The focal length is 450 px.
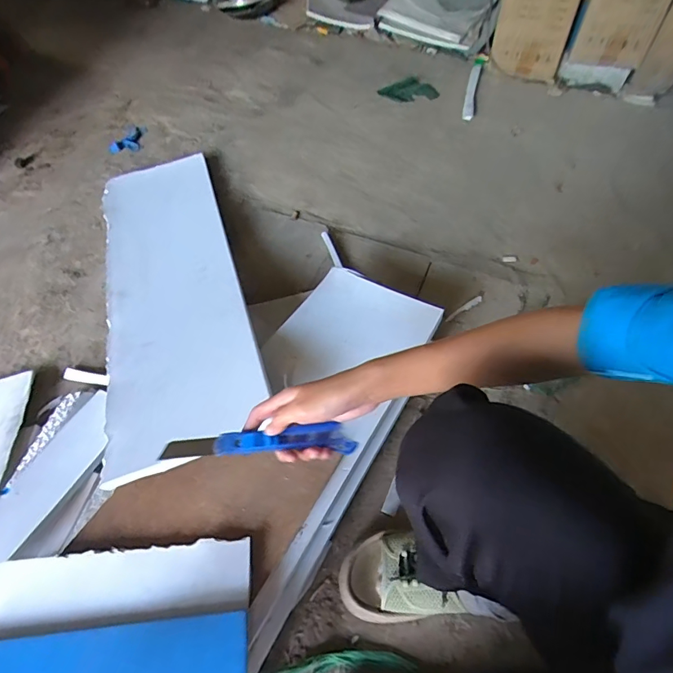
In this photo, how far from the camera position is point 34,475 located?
582mm

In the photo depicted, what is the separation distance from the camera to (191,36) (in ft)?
4.75

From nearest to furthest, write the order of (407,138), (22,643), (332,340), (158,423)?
1. (22,643)
2. (158,423)
3. (332,340)
4. (407,138)

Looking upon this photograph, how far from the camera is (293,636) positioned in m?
0.56

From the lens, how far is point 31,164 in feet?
3.54

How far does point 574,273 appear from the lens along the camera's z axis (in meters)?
0.95

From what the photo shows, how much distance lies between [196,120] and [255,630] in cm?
115.5

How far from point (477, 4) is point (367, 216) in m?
1.07

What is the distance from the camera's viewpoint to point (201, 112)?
3.927 feet

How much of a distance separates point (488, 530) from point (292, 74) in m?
1.38

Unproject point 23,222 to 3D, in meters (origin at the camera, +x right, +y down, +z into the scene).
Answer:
(-0.663, -0.242, 0.946)

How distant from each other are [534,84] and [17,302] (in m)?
1.63

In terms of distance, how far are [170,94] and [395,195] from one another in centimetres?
70.8

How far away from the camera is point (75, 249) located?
2.990ft

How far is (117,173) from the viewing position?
1.05m

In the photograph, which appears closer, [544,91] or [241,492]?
[241,492]

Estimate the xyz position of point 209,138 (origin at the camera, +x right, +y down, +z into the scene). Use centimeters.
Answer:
(-32.2, -50.1, 113.1)

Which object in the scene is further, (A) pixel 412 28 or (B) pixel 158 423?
(A) pixel 412 28

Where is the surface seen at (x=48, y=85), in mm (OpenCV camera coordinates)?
(-772, -674, 1197)

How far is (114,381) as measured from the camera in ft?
2.19

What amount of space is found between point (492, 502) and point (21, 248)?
1002 mm

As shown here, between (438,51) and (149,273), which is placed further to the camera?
(438,51)

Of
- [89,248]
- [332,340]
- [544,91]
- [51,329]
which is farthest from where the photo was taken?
[544,91]
